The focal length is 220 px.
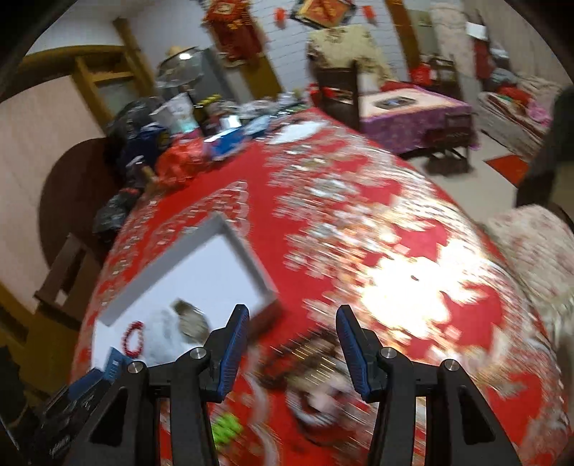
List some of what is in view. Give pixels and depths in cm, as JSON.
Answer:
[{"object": "tray", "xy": [201, 265], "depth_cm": 32.5}]

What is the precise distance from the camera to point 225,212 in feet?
1.347

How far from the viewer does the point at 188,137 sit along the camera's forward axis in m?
0.795

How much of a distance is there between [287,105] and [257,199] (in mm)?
751

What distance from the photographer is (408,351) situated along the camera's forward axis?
0.153m

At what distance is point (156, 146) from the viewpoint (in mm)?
721

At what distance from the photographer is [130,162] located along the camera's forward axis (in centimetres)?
69.8

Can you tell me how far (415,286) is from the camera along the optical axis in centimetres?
18.6

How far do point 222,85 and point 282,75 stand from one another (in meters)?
1.018

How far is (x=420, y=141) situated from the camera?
1.400 metres

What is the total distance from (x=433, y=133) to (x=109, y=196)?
2368 millimetres

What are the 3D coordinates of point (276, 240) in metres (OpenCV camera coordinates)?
(-0.017, -0.019, 0.301)

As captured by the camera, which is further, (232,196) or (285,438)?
(232,196)

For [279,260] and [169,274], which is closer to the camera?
[279,260]

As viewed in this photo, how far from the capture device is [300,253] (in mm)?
269

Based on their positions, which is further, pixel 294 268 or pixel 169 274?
pixel 169 274

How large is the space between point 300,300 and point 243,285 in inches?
3.13

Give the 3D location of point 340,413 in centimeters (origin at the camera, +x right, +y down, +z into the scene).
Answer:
(4.1, 12.7, 14.1)
